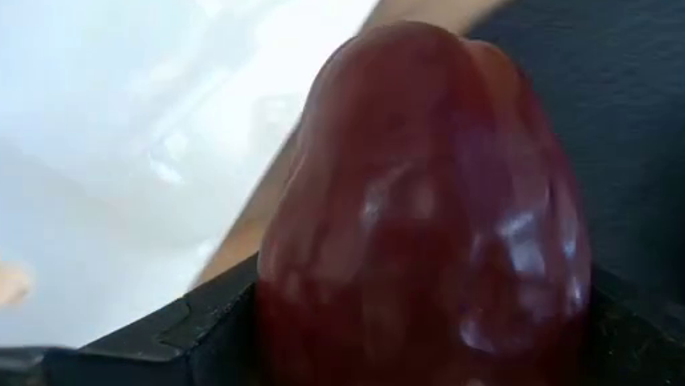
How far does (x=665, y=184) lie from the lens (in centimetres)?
16.0

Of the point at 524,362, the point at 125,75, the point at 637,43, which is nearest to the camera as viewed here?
the point at 524,362

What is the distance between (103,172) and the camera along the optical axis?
0.18 meters

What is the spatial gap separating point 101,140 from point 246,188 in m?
0.06

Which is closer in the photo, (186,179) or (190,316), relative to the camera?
(190,316)

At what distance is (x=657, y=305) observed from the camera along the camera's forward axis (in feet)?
0.23

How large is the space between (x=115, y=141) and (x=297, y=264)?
137 millimetres

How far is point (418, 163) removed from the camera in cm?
6.8

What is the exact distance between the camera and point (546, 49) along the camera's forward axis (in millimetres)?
150

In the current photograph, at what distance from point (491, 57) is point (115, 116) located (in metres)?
0.15

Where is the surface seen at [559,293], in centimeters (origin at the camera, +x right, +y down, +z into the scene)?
(3.6, 1.7, 7.0)

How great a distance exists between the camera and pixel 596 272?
8.4 centimetres

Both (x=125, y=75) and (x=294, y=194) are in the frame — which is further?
(x=125, y=75)

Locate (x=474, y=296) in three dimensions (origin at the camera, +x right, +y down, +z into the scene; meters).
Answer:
(0.020, 0.016, 0.066)

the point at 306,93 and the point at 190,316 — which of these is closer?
the point at 190,316

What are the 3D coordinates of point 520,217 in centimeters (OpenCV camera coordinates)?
(2.9, 0.4, 6.8)

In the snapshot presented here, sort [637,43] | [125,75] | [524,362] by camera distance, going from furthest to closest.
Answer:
1. [125,75]
2. [637,43]
3. [524,362]

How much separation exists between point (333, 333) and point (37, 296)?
188mm

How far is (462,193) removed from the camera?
6.7cm

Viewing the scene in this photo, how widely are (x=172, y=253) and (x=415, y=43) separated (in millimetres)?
151

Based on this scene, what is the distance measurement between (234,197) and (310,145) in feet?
0.35

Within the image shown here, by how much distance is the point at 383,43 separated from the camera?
0.253 feet

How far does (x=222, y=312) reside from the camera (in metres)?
0.07
